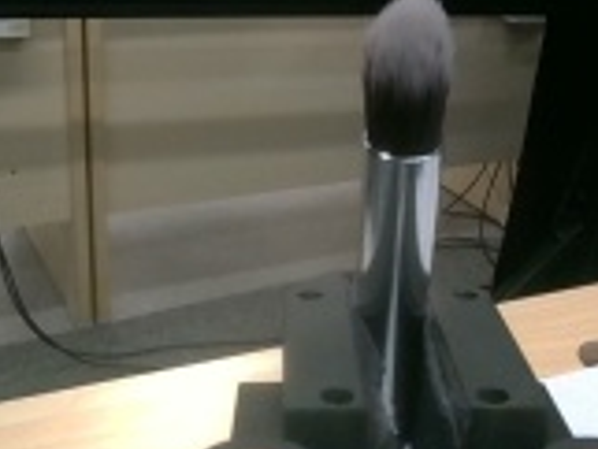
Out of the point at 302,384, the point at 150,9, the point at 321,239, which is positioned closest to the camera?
the point at 302,384

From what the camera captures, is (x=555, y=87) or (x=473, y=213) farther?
(x=473, y=213)

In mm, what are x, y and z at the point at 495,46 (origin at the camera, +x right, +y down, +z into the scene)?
(439, -394, 1828)

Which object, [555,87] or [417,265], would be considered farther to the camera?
[555,87]

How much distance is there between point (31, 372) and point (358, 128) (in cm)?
82.9

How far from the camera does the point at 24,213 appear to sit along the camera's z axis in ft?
4.729

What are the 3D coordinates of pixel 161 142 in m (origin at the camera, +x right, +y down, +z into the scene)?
(-0.256, -0.150, 1.529)

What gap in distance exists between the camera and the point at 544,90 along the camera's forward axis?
55.27 inches

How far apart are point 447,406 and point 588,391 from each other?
408 mm

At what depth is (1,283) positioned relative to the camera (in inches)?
68.74

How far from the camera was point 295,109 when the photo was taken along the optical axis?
164.5cm

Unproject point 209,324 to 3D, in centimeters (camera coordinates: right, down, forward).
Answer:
(-18.9, 21.5, 170.8)

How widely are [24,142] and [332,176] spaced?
0.661m

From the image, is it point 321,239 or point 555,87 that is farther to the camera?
point 321,239

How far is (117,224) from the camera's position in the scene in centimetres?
203.0

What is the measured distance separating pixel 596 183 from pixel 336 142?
0.533 meters

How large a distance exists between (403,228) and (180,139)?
1486mm

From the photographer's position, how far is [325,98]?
166.7cm

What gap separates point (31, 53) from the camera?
133.2 cm

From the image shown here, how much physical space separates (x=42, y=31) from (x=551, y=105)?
0.863 metres

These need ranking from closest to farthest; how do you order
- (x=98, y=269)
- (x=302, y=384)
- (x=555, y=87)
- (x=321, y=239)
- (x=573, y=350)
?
(x=302, y=384)
(x=573, y=350)
(x=555, y=87)
(x=98, y=269)
(x=321, y=239)

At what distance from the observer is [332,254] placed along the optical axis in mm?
2032

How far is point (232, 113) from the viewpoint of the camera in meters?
1.574
